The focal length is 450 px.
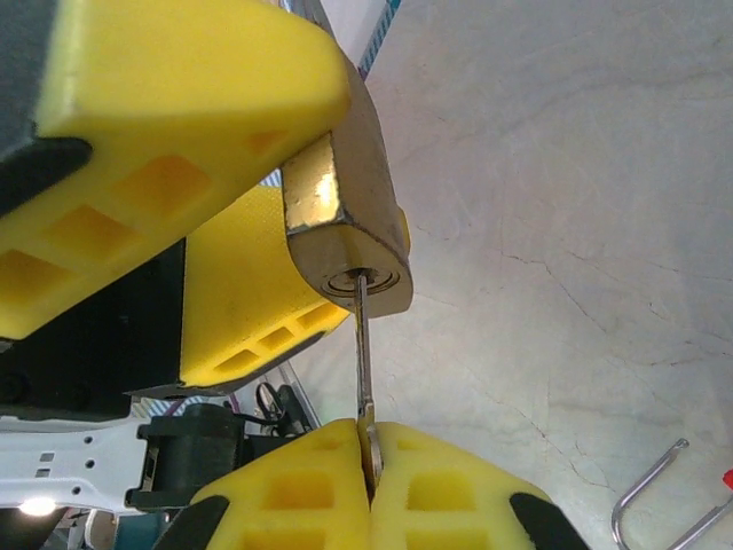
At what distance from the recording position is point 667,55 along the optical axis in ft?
0.825

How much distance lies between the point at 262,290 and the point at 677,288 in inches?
8.18

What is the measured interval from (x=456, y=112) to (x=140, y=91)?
38.1 cm

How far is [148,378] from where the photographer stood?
10.9 cm

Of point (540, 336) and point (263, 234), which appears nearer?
point (263, 234)

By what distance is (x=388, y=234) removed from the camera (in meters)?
0.075

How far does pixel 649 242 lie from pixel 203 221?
9.45 inches

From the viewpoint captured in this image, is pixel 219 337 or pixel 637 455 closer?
pixel 219 337

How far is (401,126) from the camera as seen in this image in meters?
0.461

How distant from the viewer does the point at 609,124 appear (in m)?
0.269

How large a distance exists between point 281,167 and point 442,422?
28.3cm

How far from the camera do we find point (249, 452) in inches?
15.32

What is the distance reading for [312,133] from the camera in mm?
64

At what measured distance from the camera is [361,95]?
8.0 cm

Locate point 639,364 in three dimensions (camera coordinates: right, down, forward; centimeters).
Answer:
(13.8, 4.4, 22.2)

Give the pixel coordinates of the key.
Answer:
[361,345]

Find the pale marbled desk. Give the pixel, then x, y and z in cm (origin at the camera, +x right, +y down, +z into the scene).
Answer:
(573,172), at (13.3, -6.5, 28.1)

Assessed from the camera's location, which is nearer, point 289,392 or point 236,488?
point 236,488

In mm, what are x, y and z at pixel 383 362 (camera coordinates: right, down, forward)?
(19, 73, 385)
